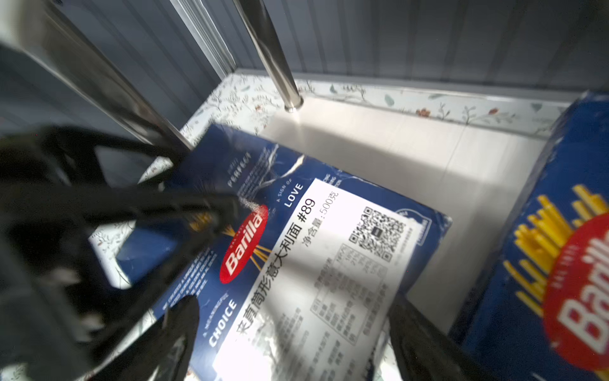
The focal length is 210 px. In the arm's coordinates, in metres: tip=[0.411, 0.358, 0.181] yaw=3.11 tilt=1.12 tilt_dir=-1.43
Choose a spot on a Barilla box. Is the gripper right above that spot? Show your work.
Barilla box: at (295, 283)
Where the gripper would land: (301, 312)
Error right in the picture ≈ -0.003 m
Error up in the picture ≈ 0.012 m
Picture right, in the arm's axes = (cos(yaw), sin(yaw)) = (cos(3.11), sin(3.11)) = (-1.000, 0.032)
Picture up, in the arm's axes = (-sin(yaw), cos(yaw)) = (-0.032, -1.000)
Move = error right × picture right + error up × picture up = -0.003 × (-1.000, 0.032) + 0.012 × (-0.032, -1.000) = (0.003, -0.012) m
Goal = tip + move = (0.411, 0.358) + (0.003, -0.012) = (0.414, 0.346) m
Distance to move = √(0.003² + (-0.012)²) = 0.012 m
Lined up (within 0.02 m)? 0.012 < 0.02, so yes
